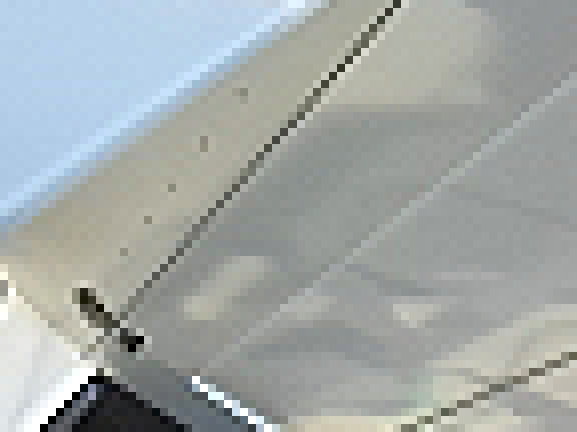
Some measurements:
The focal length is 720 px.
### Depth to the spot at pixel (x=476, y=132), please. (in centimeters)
46.4cm

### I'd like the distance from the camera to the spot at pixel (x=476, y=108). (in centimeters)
45.4cm

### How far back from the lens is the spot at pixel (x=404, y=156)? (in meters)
0.504m

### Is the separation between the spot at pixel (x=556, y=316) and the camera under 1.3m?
yes

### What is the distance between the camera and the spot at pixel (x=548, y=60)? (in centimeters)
41.0cm

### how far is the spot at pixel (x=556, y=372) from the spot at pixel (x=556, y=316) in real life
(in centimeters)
6.4cm

